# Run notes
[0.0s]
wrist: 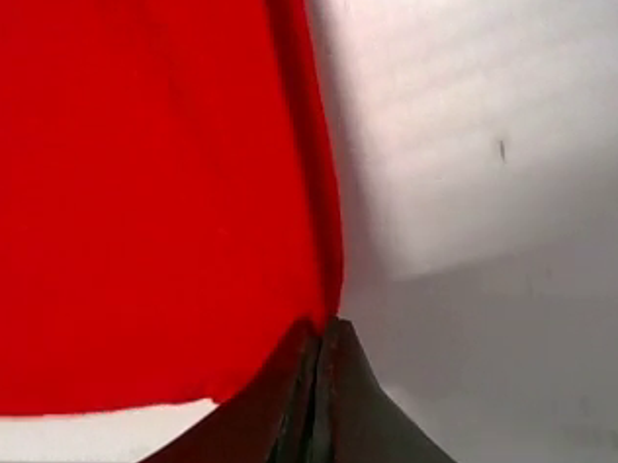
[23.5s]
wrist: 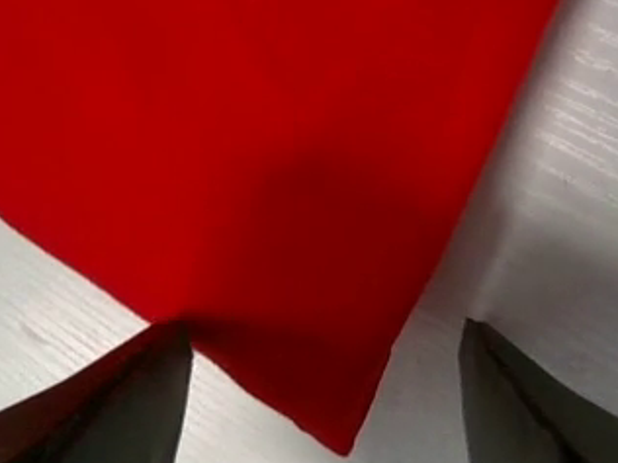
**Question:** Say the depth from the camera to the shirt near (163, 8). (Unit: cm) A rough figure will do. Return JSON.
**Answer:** {"value_cm": 16}

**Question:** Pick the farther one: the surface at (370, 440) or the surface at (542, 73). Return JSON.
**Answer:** {"value": "surface at (370, 440)"}

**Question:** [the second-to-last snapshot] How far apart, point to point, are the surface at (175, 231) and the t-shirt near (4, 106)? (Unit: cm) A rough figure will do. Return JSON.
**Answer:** {"value_cm": 5}

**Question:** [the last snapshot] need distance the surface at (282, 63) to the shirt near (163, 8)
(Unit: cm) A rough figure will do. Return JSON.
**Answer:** {"value_cm": 3}

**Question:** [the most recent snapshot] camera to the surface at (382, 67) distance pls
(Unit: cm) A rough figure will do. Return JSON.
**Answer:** {"value_cm": 13}

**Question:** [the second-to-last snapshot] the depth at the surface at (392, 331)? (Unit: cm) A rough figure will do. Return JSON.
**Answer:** {"value_cm": 16}

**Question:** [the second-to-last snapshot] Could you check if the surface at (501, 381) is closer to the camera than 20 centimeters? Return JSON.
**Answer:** {"value": true}

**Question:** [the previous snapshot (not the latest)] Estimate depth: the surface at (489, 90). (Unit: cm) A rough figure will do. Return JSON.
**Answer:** {"value_cm": 13}

